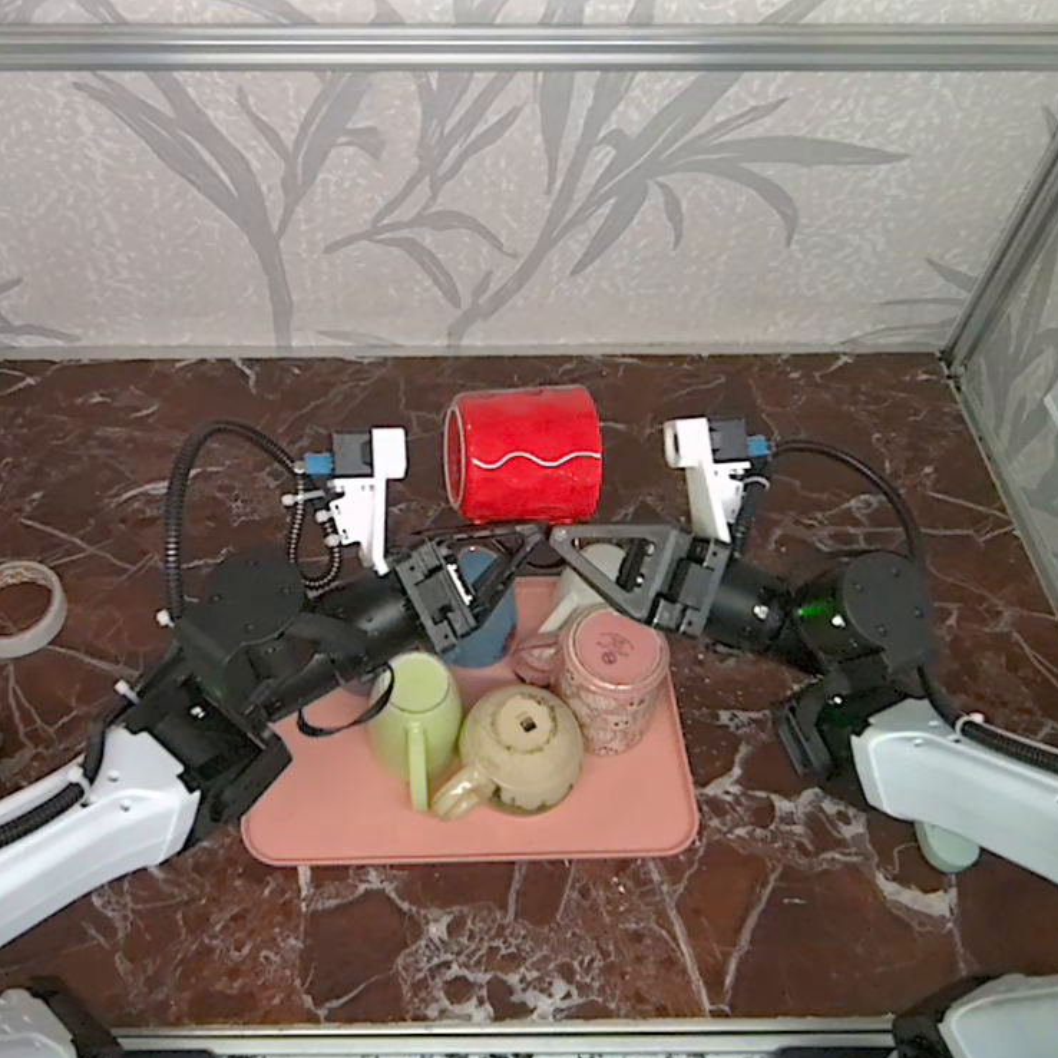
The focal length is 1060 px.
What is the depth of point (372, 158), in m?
1.09
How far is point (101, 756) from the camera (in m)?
0.56
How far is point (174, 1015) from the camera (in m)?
0.80
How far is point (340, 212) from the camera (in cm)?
113.6
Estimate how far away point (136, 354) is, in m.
1.25
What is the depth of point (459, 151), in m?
1.08
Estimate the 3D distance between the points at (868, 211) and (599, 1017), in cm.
84.8
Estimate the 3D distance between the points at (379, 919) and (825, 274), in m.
0.85
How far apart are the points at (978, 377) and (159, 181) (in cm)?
97.4
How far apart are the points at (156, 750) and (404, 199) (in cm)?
71.1
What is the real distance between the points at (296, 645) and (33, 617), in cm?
53.4
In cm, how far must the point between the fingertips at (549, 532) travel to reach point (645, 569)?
6.6
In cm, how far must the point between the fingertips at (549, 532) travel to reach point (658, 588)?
7.8
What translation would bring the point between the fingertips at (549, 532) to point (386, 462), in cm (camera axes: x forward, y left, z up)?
-4.4, 10.7, 4.7
